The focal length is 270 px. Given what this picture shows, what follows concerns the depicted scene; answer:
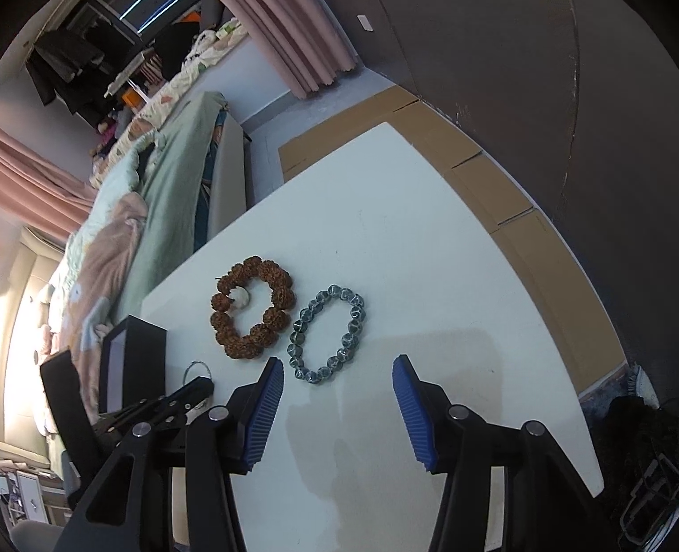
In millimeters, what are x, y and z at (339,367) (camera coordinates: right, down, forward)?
(0, 61, 178)

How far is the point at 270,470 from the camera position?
165 mm

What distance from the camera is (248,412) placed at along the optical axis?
0.075 metres

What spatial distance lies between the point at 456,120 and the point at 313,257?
34.57 inches

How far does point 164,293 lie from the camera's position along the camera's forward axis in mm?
337

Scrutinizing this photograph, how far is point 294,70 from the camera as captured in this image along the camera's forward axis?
3.865ft

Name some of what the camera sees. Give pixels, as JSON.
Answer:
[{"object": "grey bracelet", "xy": [328, 336]}]

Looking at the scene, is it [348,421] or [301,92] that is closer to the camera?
[348,421]

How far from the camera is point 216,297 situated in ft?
0.792

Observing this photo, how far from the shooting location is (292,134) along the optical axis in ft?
4.184

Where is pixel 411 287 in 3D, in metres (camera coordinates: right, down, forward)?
(0.048, 0.007, 0.179)

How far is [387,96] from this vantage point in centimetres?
107.2

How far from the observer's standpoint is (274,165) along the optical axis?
1.206 m

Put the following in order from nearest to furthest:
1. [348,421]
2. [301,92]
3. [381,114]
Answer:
[348,421], [381,114], [301,92]

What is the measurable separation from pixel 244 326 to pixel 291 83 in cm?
151.4

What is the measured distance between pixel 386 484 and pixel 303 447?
0.212 feet

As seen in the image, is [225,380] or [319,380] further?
[225,380]

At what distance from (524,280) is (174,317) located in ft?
2.232
